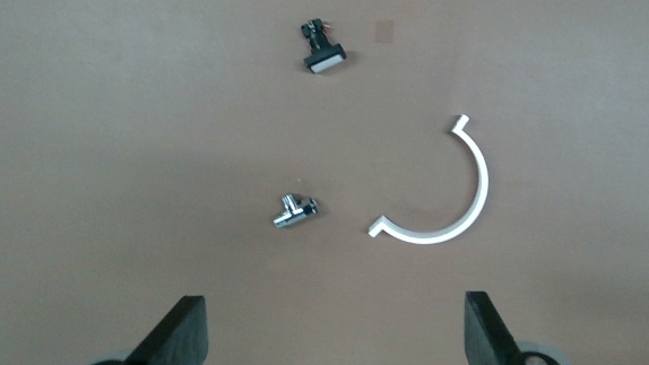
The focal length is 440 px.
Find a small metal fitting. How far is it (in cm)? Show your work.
Location: (300, 207)
Endpoints: (286, 194), (299, 221)
Size in pixels = √((299 - 286)² + (221 - 194)²) = 30 px
True size ≈ 3.8 cm
Distance from the camera = focal length · true size / size in pixels = 440 · 3.8 / 30 = 55.7 cm
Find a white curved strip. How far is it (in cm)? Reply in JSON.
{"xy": [421, 237], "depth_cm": 55.8}
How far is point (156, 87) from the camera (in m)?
0.58
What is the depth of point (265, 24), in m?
0.57
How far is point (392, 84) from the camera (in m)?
0.56
